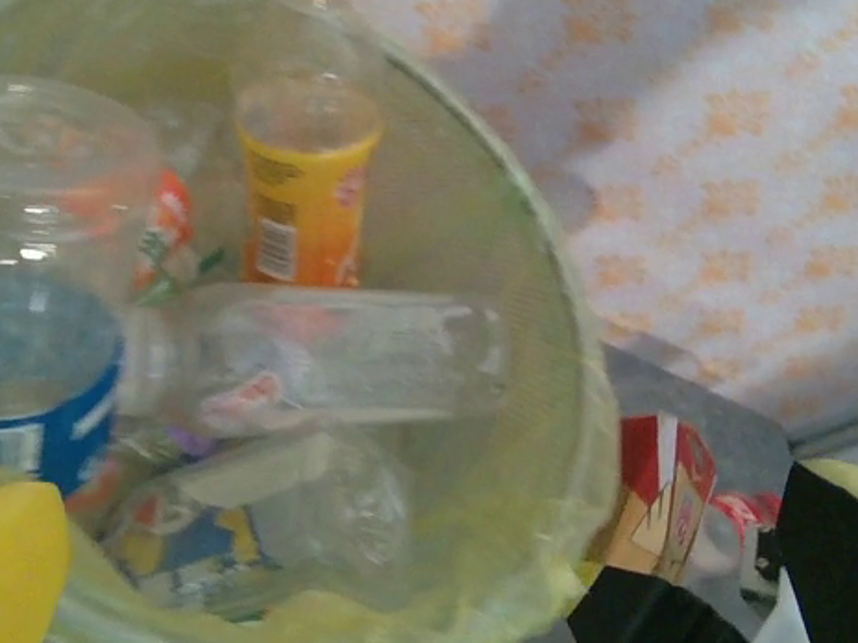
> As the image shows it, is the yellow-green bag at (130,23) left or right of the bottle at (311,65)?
left
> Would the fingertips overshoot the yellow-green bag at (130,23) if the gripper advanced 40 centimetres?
Yes
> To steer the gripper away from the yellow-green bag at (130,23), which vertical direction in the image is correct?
down
